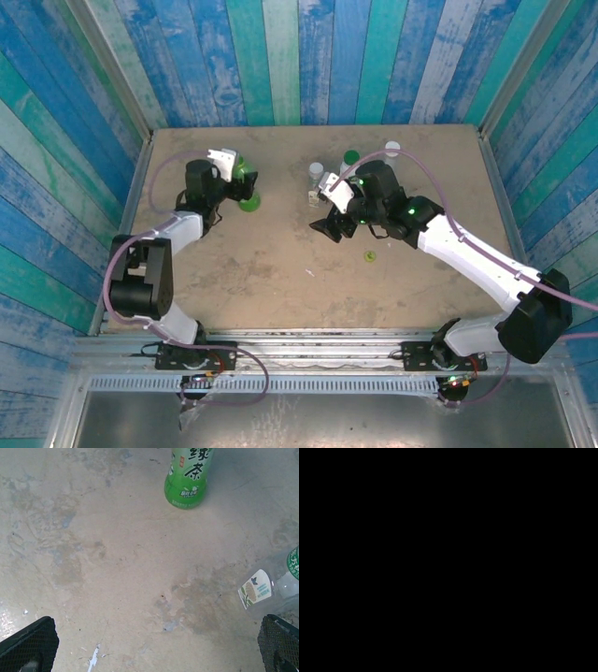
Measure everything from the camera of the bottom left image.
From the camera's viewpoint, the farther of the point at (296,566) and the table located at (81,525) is the table located at (81,525).
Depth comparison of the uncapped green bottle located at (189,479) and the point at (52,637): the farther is the uncapped green bottle located at (189,479).
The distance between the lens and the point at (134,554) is three hundred fifty-seven millimetres.
